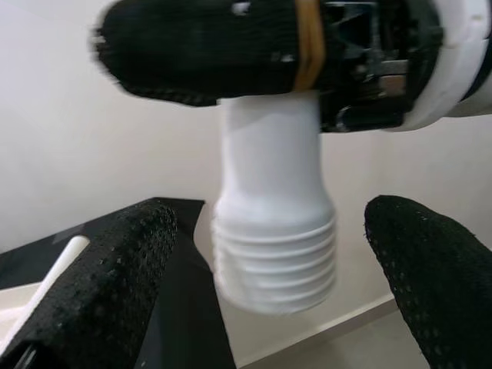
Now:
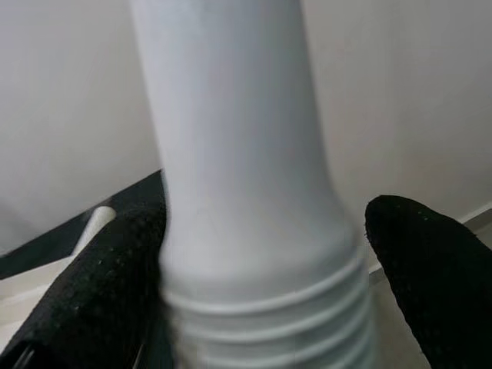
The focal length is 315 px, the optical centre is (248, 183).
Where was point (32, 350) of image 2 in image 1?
on the gripper
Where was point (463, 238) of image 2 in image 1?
on the gripper
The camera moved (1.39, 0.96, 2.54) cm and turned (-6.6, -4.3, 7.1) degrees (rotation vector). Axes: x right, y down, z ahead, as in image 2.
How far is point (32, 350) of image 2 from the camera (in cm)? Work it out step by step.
In image 1: it moves with the camera, so can't triangulate
Depth by eye ≈ 5.2 cm
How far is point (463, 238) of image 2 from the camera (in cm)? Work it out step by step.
In image 1: it moves with the camera, so can't triangulate
Depth by eye ≈ 7.1 cm
